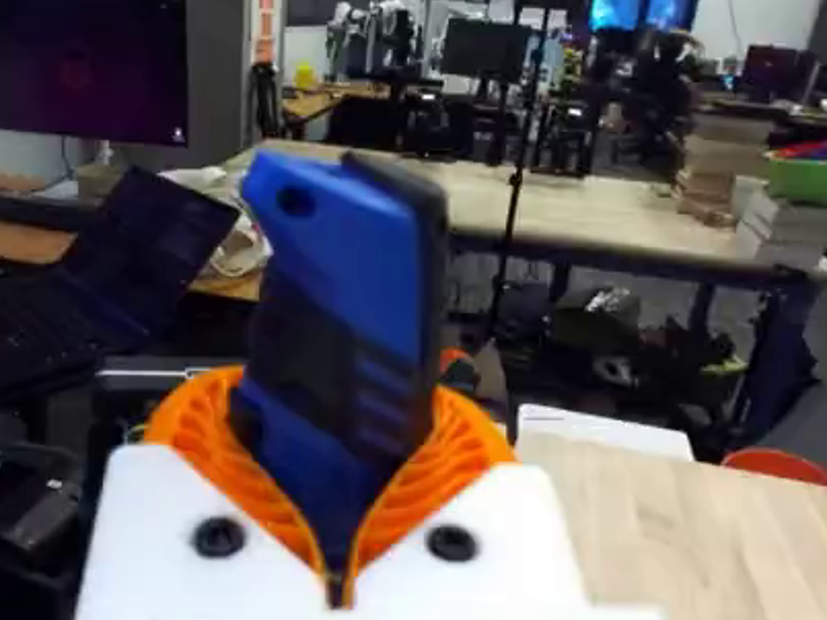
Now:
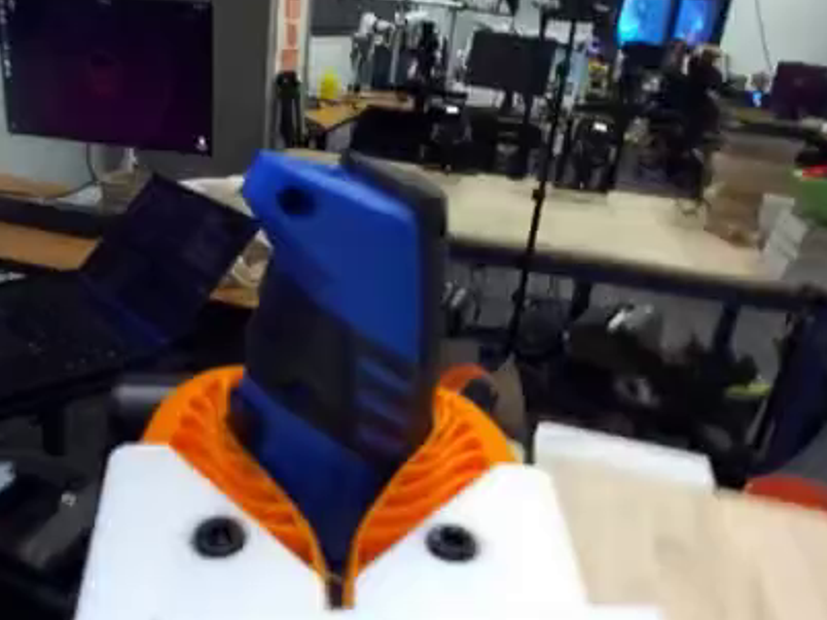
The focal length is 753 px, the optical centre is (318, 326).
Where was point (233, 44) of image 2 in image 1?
[207, 35]
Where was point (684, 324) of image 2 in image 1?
[661, 304]
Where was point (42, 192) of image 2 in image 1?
[17, 187]
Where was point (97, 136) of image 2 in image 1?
[73, 130]
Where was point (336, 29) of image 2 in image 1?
[310, 19]
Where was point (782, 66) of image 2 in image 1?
[752, 50]
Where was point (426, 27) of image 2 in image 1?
[401, 16]
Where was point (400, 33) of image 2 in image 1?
[374, 22]
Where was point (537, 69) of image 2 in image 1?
[512, 56]
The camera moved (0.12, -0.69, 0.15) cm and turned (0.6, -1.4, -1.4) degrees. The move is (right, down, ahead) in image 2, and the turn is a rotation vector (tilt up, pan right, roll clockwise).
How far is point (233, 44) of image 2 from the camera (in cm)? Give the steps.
Match in image 1: (207, 35)
Lens distortion: small
Corrected for the turn = (207, 35) rotated by (-0.6, 1.4, 1.4) degrees = (233, 43)
Shift in y = 43 − 44 = -1 px, too small to triangulate
Estimated depth ≈ 292.4 cm
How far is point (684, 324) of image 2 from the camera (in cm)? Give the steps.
Match in image 1: (661, 304)
Lens distortion: small
Corrected for the turn = (661, 304) rotated by (-0.6, 1.4, 1.4) degrees = (684, 320)
Shift in y = 320 − 324 = -4 px, too small to triangulate
Estimated depth ≈ 292.2 cm
